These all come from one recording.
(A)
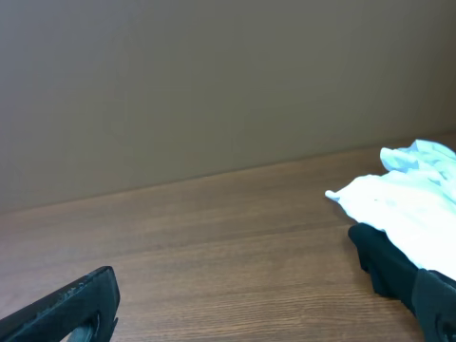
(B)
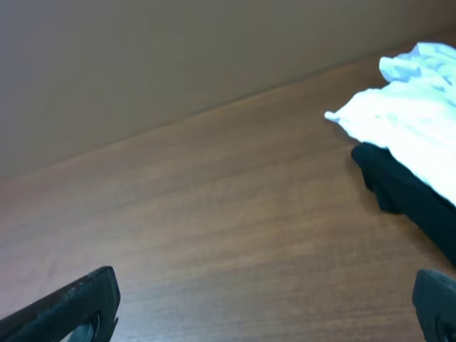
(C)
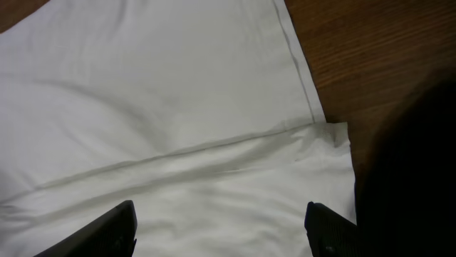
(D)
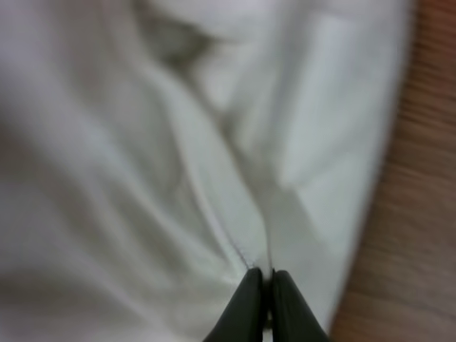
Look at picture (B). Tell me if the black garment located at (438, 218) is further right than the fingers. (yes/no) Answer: Yes
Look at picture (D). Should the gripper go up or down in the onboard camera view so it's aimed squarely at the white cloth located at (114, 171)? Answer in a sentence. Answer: Nudge it up.
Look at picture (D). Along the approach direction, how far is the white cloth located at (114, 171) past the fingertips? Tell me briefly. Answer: 5.8 cm in the pointing direction.
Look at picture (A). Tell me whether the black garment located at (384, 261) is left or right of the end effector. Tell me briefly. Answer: Right, no doubt.
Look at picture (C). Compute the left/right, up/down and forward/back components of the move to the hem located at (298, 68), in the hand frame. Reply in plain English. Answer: To get to the hem located at (298, 68): 6.4 cm right, 3.4 cm up and 14.0 cm forward.
